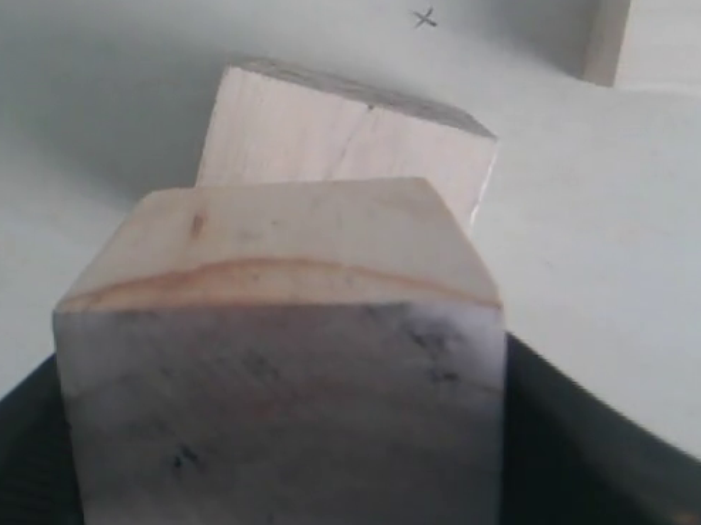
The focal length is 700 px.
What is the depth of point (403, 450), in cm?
9.0
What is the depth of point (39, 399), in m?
0.092
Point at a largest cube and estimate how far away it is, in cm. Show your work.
Pixel: (339, 149)
Edge pixels: (210, 119), (493, 165)
Size in pixels = √((493 - 210)² + (165 - 119)²) = 287 px
True size ≈ 8.0 cm
Depth = focal length · true size / size in pixels = 700 · 8.0 / 287 = 19.5 cm
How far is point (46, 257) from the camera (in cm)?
30.6
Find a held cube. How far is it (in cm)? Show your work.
Pixel: (277, 376)
Edge pixels: (58, 368), (504, 368)
Size in pixels = 504 - 58 = 446 px
True size ≈ 5.7 cm
Depth = focal length · true size / size in pixels = 700 · 5.7 / 446 = 8.9 cm
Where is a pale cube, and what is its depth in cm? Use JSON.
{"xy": [661, 19], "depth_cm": 21.3}
